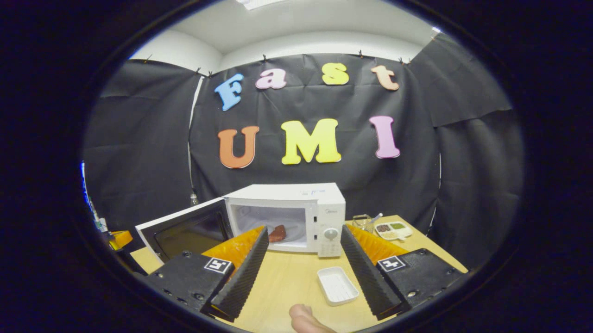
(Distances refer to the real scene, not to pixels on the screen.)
Estimate the distance that separates the spot at pixel x=216, y=114 and the spot at pixel x=313, y=197. -> Around 89.2 cm, point to point.
Which lies at the greater depth: the spot at pixel x=326, y=221 or the spot at pixel x=216, y=114? -> That would be the spot at pixel x=216, y=114.
What's the camera depth reading for the spot at pixel x=313, y=197? -> Maybe 47.1 cm.
